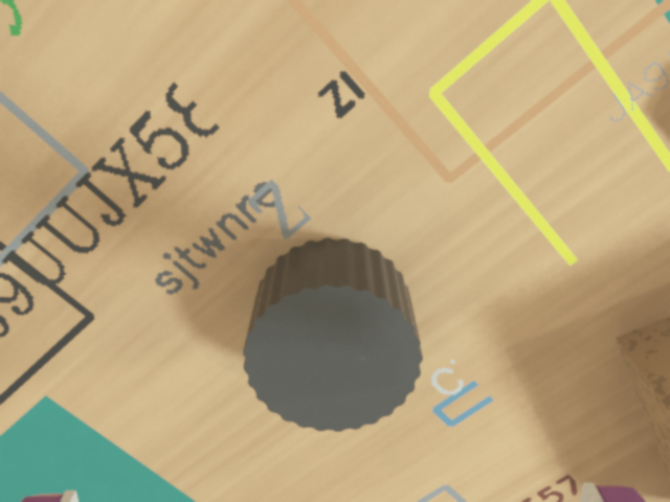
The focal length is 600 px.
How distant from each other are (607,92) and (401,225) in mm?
58

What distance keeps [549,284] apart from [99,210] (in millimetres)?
121

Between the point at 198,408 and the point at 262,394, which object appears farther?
the point at 198,408

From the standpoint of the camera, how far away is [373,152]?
149 millimetres

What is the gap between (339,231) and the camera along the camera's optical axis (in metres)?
0.16

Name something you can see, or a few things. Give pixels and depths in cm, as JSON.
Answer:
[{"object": "cap", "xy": [332, 337], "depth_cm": 14.3}]

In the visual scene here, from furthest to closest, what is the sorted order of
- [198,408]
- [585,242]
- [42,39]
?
[198,408] → [585,242] → [42,39]

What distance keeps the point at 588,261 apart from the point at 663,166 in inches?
1.18

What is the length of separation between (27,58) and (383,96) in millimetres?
83

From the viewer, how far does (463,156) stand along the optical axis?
0.490ft

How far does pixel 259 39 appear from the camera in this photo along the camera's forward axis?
137mm

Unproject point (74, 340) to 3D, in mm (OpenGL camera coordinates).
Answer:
(-75, -26, -174)

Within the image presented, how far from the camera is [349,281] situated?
0.454 feet

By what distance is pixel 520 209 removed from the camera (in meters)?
0.16

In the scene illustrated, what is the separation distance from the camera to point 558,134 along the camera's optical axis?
147 mm

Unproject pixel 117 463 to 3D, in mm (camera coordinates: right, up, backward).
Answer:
(-70, -69, -195)

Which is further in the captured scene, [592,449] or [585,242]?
[592,449]

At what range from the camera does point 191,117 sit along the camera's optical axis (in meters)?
0.14
